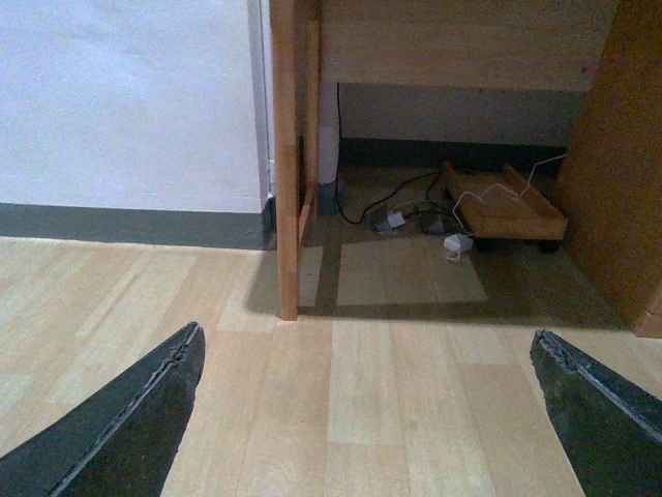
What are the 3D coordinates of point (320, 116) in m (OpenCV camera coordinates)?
(-0.028, -0.372, 1.113)

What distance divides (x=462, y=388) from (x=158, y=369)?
730mm

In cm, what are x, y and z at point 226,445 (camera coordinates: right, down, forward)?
(-15.8, 28.9, 62.0)

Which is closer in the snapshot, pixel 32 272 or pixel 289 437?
pixel 289 437

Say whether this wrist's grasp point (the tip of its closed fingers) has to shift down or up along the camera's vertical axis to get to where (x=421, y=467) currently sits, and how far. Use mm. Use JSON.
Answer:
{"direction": "down", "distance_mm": 287}

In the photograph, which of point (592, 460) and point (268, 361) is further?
point (268, 361)

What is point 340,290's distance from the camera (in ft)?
3.16

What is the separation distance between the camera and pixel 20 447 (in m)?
0.06

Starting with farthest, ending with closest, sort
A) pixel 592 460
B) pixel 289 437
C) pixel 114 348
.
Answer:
pixel 114 348, pixel 289 437, pixel 592 460

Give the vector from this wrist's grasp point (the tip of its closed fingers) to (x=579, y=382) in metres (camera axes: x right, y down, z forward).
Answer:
(0.041, 0.004, -0.019)

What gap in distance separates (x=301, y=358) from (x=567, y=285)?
68.9cm

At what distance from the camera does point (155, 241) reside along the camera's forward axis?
114.4 centimetres

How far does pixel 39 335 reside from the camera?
811mm

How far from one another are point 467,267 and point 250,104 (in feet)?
2.21

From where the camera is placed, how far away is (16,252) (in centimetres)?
107.6

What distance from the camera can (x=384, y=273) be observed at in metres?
1.02

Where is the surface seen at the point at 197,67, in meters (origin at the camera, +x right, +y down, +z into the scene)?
(-0.304, -0.425, 0.935)

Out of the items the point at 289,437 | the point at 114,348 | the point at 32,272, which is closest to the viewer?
the point at 289,437

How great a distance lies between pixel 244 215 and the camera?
3.729ft

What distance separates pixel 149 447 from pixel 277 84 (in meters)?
0.64

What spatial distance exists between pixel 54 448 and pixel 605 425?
0.10 metres

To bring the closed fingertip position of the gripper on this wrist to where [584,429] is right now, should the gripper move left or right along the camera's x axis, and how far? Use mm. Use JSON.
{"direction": "right", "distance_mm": 42}

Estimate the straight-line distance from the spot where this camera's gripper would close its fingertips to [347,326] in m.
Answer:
0.77

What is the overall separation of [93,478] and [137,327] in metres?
0.86

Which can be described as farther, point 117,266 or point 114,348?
point 117,266

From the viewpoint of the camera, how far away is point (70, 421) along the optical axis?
67 mm

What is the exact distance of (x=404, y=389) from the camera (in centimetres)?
71.9
